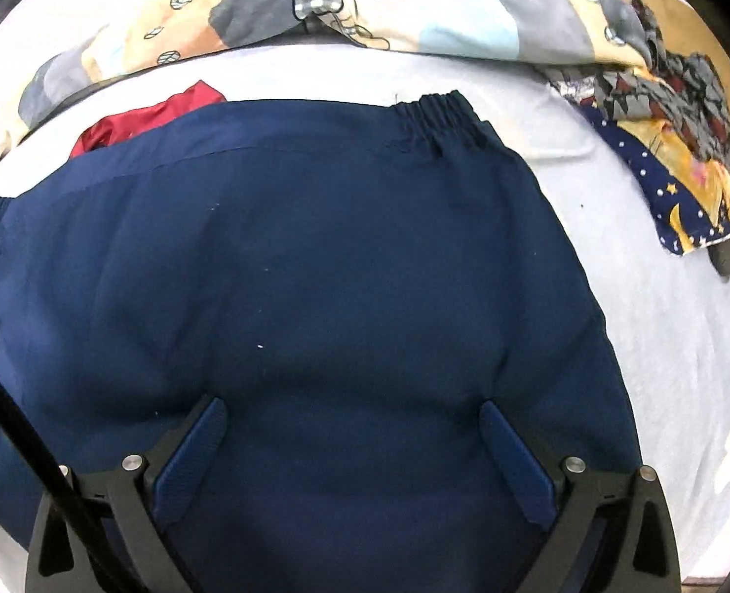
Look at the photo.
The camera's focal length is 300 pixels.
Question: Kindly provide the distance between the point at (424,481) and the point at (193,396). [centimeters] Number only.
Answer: 9.5

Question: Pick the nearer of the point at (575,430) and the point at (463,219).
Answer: point at (575,430)

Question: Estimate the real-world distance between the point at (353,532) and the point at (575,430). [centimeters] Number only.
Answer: 10.1

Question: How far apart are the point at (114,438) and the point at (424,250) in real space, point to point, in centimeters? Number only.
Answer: 16.2

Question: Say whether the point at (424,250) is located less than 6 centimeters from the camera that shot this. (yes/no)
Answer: no

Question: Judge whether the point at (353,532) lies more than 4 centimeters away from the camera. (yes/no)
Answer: yes

